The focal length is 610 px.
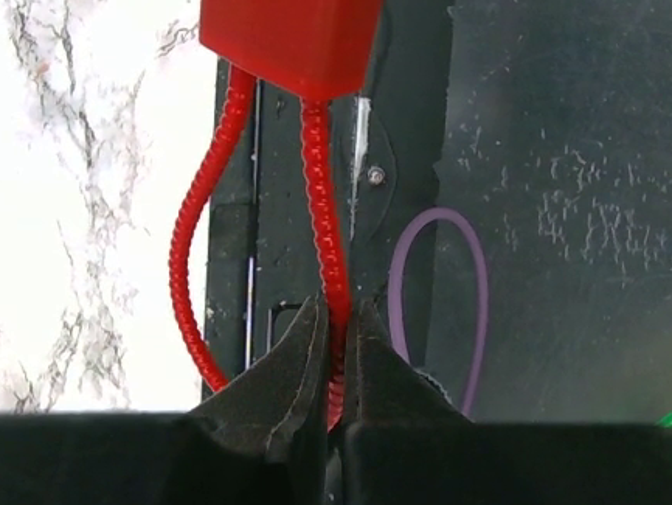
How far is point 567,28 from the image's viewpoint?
420mm

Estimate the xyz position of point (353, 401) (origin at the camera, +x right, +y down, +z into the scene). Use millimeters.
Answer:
(2, 21, 86)

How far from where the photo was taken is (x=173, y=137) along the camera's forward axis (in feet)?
1.16

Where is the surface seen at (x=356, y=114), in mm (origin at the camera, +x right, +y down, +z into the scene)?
(13, -88, 384)

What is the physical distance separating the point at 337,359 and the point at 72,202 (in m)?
0.28

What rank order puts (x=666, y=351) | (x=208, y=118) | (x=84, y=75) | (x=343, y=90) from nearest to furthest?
(x=343, y=90), (x=84, y=75), (x=208, y=118), (x=666, y=351)

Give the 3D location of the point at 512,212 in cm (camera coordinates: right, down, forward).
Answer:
(12.9, -2.9, 43.4)

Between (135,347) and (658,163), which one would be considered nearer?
(135,347)

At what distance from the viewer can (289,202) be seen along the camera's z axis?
38.4 cm

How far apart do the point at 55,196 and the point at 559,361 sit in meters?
0.38

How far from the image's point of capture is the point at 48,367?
356 millimetres

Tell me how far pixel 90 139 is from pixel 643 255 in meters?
0.42

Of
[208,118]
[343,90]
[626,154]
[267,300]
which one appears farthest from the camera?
[626,154]

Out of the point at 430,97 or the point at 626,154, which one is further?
the point at 626,154

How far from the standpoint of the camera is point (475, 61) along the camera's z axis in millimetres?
402

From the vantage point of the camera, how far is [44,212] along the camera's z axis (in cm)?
34.0

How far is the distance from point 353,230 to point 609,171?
0.21 m

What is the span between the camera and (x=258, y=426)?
0.08 meters

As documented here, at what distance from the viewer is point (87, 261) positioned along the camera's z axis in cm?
35.2

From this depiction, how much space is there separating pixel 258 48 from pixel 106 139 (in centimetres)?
26.1

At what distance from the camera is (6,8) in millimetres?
315

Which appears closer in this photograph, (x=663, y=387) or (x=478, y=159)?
(x=478, y=159)

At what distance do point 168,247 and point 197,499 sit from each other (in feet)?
1.10
